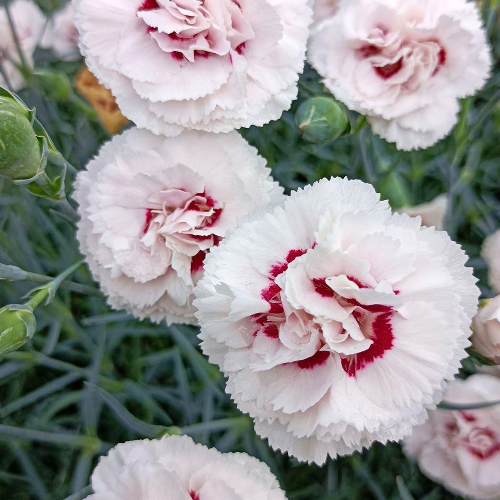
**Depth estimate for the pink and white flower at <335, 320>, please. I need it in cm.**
~13.2 centimetres

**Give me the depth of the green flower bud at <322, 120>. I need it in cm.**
~17.0 centimetres

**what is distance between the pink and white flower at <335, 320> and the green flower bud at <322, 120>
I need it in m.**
~0.055 metres

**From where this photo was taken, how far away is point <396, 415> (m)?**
~0.136 metres

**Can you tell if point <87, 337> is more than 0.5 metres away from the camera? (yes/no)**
No

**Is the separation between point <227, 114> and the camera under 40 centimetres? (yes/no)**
Yes

